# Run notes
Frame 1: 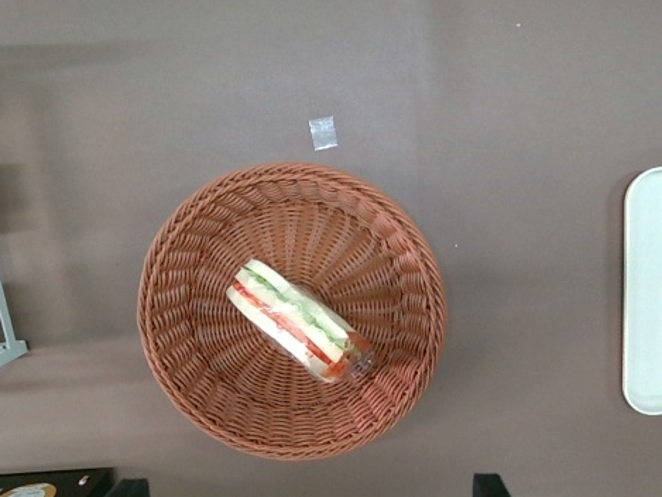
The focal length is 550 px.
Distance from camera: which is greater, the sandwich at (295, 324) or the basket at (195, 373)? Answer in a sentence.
My answer is the basket.
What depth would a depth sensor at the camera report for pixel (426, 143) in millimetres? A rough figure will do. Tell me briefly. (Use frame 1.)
Roughly 557 mm.
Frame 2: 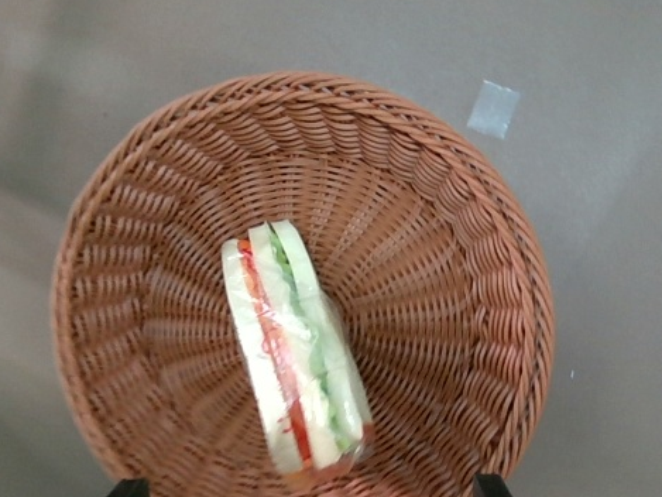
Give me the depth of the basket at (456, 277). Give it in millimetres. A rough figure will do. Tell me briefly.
Maybe 341 mm.
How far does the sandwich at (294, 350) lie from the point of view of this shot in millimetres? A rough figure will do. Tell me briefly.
Roughly 269 mm from the viewpoint.
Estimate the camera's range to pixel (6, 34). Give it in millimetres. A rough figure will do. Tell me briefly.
Depth: 381 mm.
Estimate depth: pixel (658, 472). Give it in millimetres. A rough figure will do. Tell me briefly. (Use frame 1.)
585 mm, roughly.
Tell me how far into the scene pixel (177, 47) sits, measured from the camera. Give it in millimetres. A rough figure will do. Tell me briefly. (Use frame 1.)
557 mm or so.
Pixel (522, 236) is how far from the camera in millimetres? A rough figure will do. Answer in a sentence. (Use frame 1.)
I'd estimate 563 mm.
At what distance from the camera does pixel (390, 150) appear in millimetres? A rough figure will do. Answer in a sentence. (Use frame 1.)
The depth is 559 mm.
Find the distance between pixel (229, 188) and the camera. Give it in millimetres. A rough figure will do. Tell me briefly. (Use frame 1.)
Close to 510 mm.
